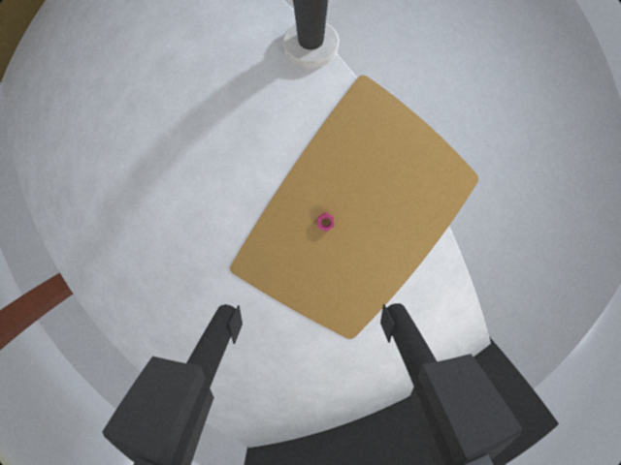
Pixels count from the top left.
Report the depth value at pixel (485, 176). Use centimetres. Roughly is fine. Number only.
125
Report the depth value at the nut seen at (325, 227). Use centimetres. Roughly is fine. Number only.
39
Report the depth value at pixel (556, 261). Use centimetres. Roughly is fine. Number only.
143
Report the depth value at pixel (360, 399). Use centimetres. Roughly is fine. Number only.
53
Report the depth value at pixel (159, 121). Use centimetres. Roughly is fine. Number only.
35
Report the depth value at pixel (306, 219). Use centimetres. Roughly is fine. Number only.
39
